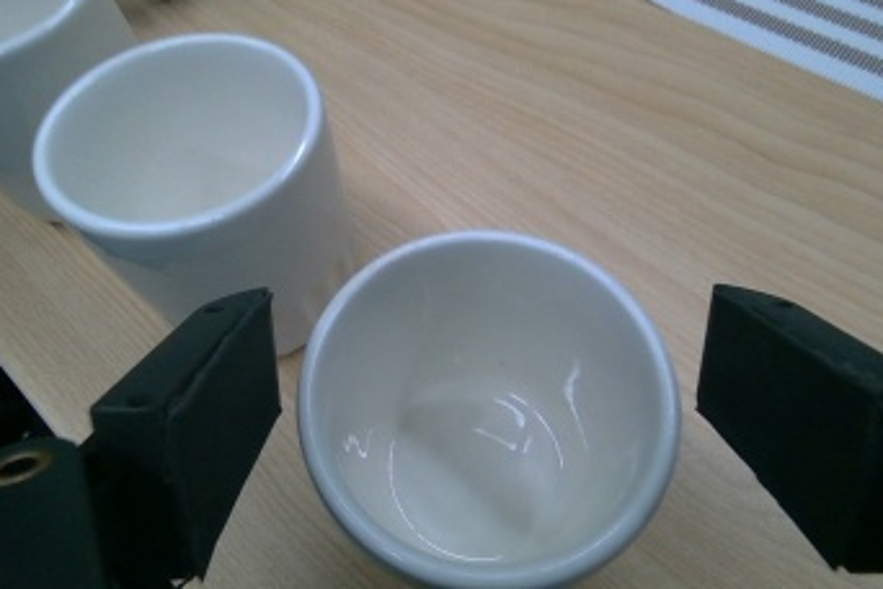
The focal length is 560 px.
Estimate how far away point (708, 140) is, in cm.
21.1
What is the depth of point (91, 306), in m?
0.18
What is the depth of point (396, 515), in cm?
14.0
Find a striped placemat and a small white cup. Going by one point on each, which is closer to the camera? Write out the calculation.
Striped placemat: pixel (881, 27), depth ≈ 24.3 cm
Small white cup: pixel (189, 169), depth ≈ 15.8 cm
Depths: 15.8 < 24.3
Closer: small white cup
